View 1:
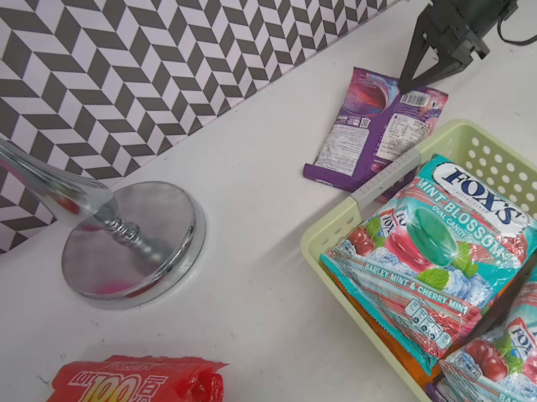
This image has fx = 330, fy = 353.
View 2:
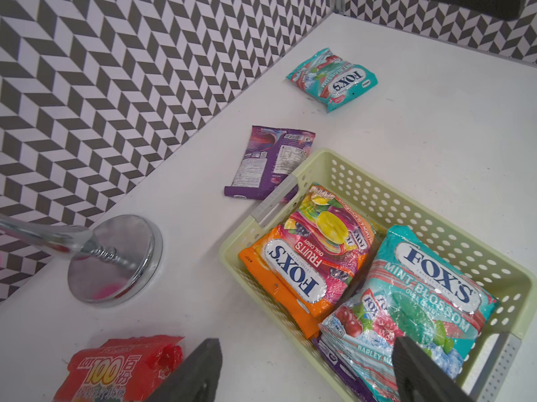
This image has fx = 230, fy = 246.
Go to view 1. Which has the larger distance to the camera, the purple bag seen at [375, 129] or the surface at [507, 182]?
the purple bag seen at [375, 129]

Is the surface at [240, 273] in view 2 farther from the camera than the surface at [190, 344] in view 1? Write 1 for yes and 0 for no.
0

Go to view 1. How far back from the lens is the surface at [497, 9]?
31.7 centimeters

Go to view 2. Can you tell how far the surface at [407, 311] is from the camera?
21.6 centimeters

